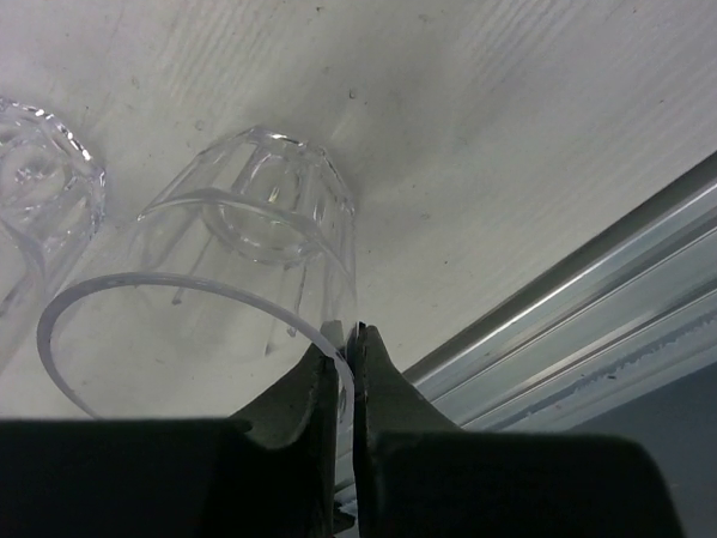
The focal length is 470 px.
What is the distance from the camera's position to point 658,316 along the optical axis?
0.199 metres

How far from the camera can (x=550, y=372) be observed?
9.16 inches

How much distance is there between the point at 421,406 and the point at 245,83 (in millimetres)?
128

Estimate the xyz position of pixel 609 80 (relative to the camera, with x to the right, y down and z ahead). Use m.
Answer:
(0.079, -0.059, 0.144)

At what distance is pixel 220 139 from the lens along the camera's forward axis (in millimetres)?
176

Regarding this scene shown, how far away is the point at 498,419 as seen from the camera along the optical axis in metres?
0.265

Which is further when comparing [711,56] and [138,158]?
[138,158]

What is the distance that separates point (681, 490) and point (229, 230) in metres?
0.331

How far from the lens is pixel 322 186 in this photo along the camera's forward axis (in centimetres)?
17.6

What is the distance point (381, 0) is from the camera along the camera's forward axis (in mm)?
138

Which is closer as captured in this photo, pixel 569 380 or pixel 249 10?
pixel 249 10

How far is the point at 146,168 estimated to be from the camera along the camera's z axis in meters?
0.189

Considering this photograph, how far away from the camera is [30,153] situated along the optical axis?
0.191 m

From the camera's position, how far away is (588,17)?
13.3 cm

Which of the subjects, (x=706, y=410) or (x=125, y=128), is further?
(x=706, y=410)

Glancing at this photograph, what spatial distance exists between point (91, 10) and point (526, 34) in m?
0.137

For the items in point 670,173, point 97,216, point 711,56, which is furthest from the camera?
point 97,216

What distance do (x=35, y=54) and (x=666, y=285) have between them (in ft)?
0.830

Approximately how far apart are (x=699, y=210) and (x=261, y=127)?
162 mm

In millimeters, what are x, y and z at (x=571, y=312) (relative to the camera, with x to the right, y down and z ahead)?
(95, 19, 205)

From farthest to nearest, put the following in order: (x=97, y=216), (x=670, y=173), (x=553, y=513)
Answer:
(x=97, y=216) → (x=670, y=173) → (x=553, y=513)

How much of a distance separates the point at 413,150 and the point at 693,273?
0.124 metres

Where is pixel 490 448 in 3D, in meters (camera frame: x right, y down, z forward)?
(0.009, 0.013, 0.033)
